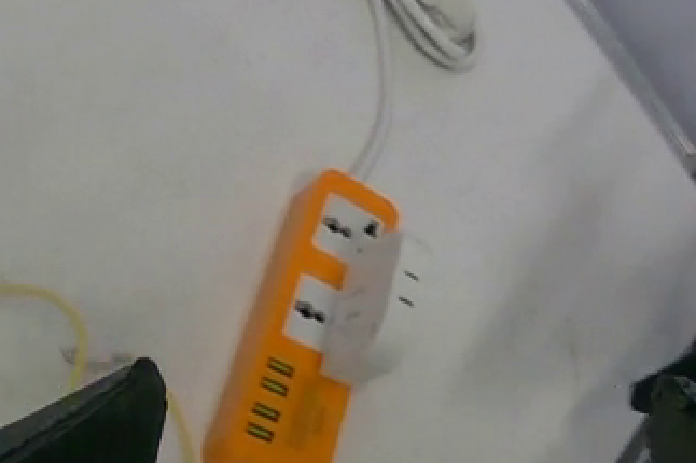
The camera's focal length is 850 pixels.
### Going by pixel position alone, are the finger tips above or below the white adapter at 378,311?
below

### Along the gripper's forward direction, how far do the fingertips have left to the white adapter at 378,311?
about 14.1 centimeters

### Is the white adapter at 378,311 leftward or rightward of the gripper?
left

